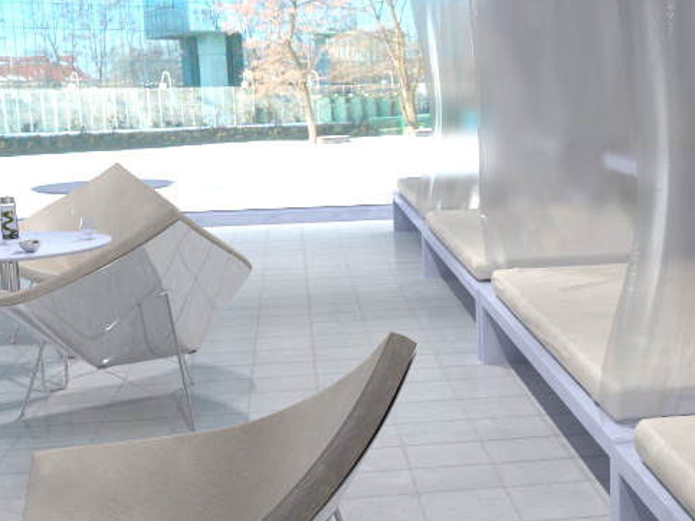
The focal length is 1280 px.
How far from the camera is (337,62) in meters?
11.7

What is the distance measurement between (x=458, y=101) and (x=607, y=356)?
4427 mm

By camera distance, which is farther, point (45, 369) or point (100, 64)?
point (100, 64)

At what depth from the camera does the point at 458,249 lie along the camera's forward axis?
19.0ft

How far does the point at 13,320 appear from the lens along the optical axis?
175 inches

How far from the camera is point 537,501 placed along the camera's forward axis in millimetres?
3458

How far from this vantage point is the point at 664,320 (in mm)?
2883

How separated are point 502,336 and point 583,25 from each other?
4.18 ft

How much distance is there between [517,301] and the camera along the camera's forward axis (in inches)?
172

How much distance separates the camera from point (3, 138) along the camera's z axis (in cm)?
1167

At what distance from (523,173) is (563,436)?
1383 mm

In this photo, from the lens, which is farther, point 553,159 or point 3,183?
point 3,183

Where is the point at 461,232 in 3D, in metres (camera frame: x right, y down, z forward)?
(0.55, -0.14, 6.14)

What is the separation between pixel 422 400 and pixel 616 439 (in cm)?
167

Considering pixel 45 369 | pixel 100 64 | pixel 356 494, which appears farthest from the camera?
pixel 100 64

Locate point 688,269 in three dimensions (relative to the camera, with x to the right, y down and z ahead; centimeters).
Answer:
(78, 2, 288)

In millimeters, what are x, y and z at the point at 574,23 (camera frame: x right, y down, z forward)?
(897, -935, 5015)

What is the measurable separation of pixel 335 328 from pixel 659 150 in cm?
324

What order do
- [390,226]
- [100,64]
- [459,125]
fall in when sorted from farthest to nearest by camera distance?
1. [100,64]
2. [390,226]
3. [459,125]

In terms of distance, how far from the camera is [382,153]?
11838mm

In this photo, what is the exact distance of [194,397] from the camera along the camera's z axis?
4816 millimetres

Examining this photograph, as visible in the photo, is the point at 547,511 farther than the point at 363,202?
No

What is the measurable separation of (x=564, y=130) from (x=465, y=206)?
7.47ft
